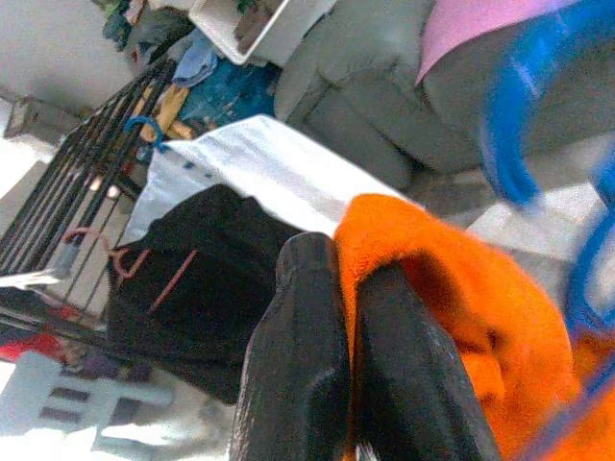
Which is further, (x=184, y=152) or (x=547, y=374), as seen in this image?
(x=184, y=152)

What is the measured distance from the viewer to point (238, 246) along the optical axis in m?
0.668

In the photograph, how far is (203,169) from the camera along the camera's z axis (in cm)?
77.3

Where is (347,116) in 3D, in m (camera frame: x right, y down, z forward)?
(0.099, -0.300, 1.012)

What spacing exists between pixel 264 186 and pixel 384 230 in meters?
0.738

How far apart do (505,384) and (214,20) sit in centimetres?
120.3

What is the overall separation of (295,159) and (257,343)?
758 mm

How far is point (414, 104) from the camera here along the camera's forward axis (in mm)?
905

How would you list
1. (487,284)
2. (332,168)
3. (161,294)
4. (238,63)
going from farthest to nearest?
(238,63), (332,168), (161,294), (487,284)

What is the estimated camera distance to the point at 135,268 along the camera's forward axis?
664mm

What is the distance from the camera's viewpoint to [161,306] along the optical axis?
0.695m

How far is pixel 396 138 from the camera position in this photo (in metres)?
1.038

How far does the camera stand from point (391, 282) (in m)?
0.069

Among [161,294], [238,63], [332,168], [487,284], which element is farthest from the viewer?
[238,63]

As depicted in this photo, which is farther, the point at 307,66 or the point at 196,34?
the point at 196,34

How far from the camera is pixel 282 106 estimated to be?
1.039 metres

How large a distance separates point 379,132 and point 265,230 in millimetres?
507

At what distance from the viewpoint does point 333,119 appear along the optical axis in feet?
3.371

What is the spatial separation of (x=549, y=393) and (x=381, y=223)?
58mm

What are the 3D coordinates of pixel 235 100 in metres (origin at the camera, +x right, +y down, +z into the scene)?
(-0.204, -0.364, 1.076)

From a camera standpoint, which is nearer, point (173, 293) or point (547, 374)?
point (547, 374)

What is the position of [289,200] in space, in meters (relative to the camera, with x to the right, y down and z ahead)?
(-0.041, -0.065, 0.820)

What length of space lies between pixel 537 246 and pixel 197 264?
757 mm
